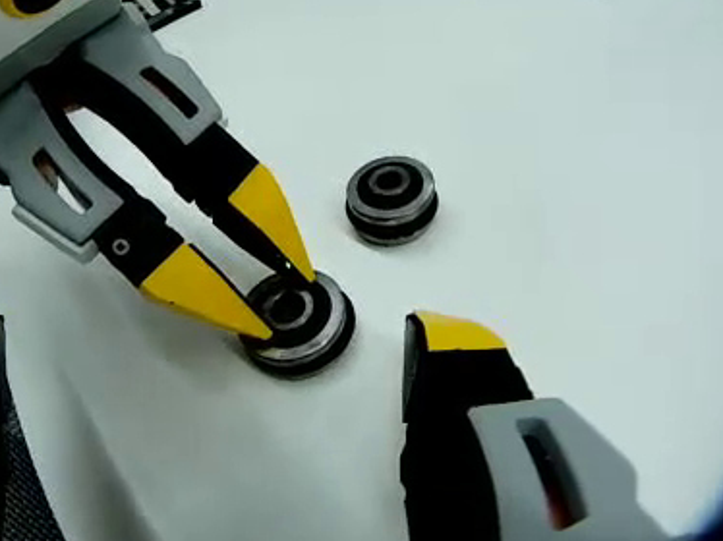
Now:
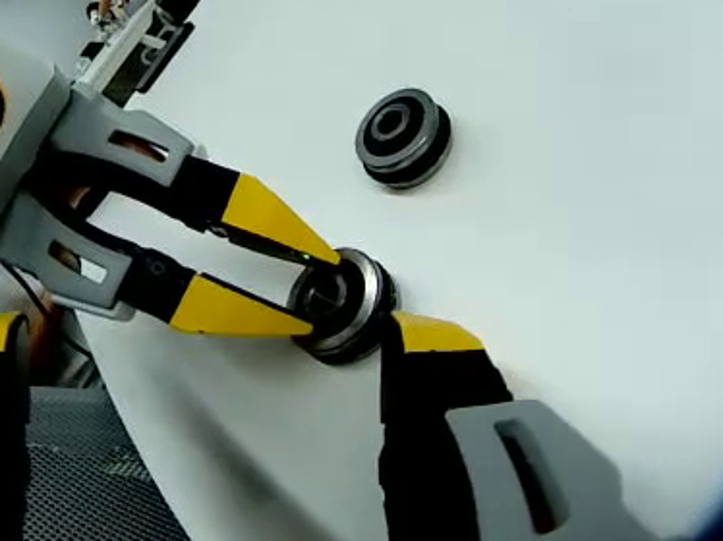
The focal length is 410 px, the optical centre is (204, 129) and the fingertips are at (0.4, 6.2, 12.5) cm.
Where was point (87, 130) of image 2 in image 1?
[122, 53]
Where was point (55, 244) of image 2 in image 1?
[42, 153]
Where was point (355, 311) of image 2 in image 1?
[316, 331]
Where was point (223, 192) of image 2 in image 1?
[237, 172]
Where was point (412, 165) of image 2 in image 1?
[396, 226]
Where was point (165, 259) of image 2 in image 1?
[158, 216]
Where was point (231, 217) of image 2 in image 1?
[237, 199]
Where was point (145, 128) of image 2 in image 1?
[180, 78]
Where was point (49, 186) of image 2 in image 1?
[55, 91]
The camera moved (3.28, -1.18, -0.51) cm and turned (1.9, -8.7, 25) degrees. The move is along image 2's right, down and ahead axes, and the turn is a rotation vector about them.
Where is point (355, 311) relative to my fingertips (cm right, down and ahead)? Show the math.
Same point in image 1: (316, 331)
Lens distortion: significant, but it mostly cancels in the depth
Without the rotation = (316, 331) rotated by (-1.9, 8.7, -25) degrees = (474, 276)
Shift in x = 474 − 355 = 119 px
Pixels from centre = 474 − 204 = 270 px
Depth = (focal length × move right − pixels from centre × move ahead) / shift = (410 × 3.28 − 270 × (-0.51)) / 119 = (1344.8 − (-137.7)) / 119 = 1482.5 / 119 = 12.5 cm
Right of the camera ≈ 5.2 cm
Down from the camera ≈ 6.2 cm
Offset = (right, down, depth) − fingertips = (5.2, 6.2, 12.5) − (0.4, 6.2, 12.5) = (4.8, 0.0, 0.0) cm
If I closed now, would that point be between the fingertips? maybe
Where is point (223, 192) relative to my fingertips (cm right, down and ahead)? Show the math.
Same point in image 1: (237, 172)
Lens distortion: small
Without the rotation = (237, 172) rotated by (-1.9, 8.7, -25) degrees = (318, 155)
Shift in x = 318 − 223 = 95 px
Pixels from centre = 318 − 204 = 114 px
Depth = (focal length × move right − pixels from centre × move ahead) / shift = (410 × 3.28 − 114 × (-0.51)) / 95 = (1344.8 − (-58.14)) / 95 = 1402.94 / 95 = 14.8 cm
Right of the camera = (x − centre x) × depth / focal length = (223 − 204) × 14.8 / 410 = 0.7 cm
Down from the camera = (y − centre y) × depth / focal length = (192 − 129) × 14.8 / 410 = 2.3 cm
Offset = (right, down, depth) − fingertips = (0.7, 2.3, 14.8) − (0.4, 6.2, 12.5) = (0.3, -3.9, 2.3) cm
If I closed now, would that point be between the fingertips? no
